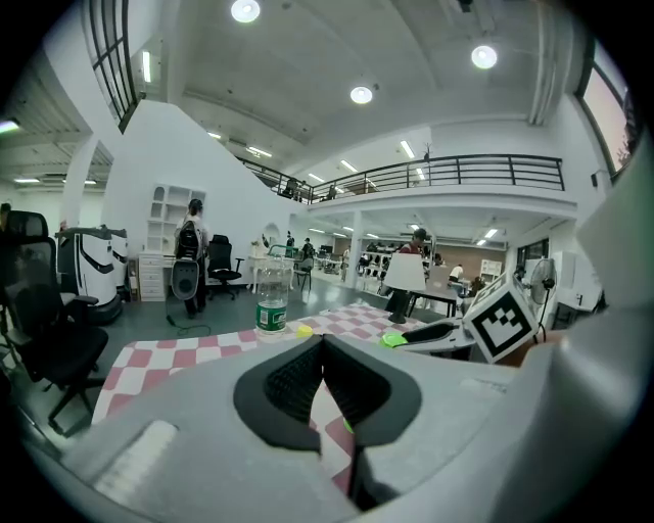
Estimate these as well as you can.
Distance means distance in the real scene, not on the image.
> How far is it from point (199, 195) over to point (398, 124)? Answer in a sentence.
Going straight from point (199, 195) to point (398, 124) covers 17.6 feet.
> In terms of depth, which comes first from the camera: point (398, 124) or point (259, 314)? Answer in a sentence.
Between point (259, 314) and point (398, 124), the nearer to the camera turns out to be point (259, 314).
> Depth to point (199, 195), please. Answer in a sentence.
The z-distance from the camera to point (199, 195) is 7.5 feet.
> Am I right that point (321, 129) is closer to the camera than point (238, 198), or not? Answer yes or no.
no
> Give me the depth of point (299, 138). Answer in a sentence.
Relative to the camera, point (299, 138) sits at a depth of 18.7 feet.
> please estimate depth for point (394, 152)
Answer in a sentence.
The camera depth at point (394, 152) is 17.2 feet.
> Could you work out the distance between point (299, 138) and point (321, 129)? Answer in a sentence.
Between point (299, 138) and point (321, 129), the distance is 3.7 feet.
